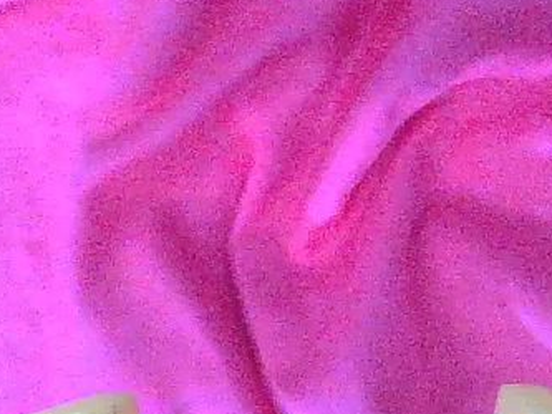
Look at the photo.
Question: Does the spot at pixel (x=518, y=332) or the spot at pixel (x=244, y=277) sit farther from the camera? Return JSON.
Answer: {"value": "spot at pixel (x=244, y=277)"}

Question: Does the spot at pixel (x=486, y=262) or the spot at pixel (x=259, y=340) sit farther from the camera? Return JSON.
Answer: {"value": "spot at pixel (x=259, y=340)"}

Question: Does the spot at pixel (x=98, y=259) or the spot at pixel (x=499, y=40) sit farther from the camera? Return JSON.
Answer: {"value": "spot at pixel (x=98, y=259)"}

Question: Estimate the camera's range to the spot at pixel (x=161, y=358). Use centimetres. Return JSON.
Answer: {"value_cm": 20.0}

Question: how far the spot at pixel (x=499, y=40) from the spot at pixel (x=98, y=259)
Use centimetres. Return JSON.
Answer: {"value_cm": 13.3}

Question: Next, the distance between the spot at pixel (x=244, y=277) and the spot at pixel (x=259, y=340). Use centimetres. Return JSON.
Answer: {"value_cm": 1.8}

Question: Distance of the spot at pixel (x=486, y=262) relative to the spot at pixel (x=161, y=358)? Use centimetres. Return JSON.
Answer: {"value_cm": 10.3}

